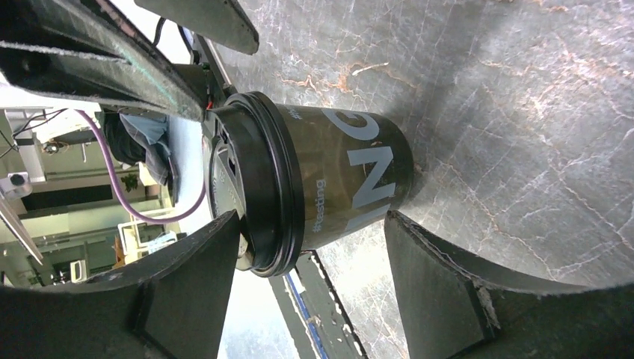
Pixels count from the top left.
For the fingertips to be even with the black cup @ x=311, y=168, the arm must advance 0.005 meters.
